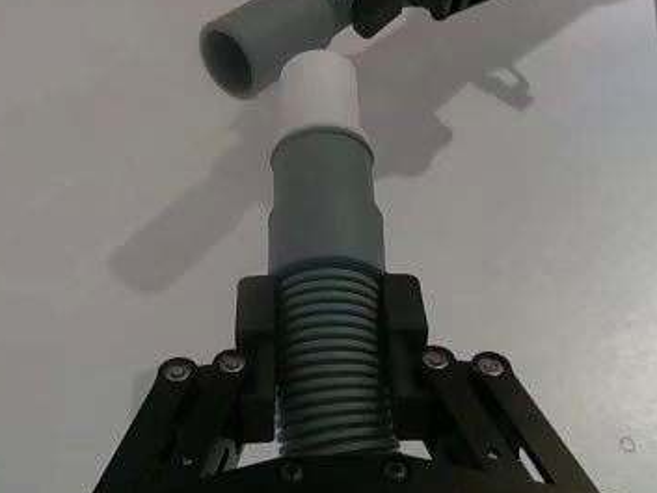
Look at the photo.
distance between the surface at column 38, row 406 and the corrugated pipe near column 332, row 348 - 5.1 inches
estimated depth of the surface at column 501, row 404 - 5.6 inches
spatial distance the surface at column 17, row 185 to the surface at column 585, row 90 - 10.6 inches
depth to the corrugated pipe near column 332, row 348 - 6.0 inches
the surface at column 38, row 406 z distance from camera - 9.3 inches
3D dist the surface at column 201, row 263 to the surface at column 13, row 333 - 2.8 inches
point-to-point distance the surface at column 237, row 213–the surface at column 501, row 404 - 6.8 inches
